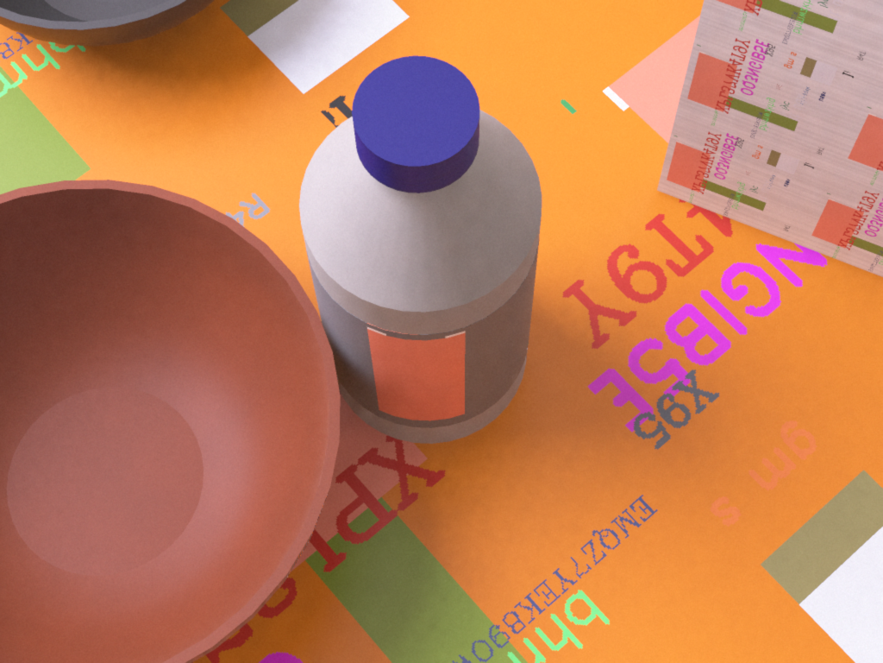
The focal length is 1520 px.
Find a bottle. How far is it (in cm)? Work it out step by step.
Location: (423, 252)
Endpoints: (304, 239), (536, 260)
Size in the image = √((536 - 304)² + (260 - 239)²) = 233 px
Physical size ≈ 6.1 cm
Distance = focal length · physical size / size in the image = 1520 · 6.1 / 233 = 39.8 cm
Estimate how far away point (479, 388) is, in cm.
44.6
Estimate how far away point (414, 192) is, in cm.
36.1
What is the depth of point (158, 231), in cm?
46.5
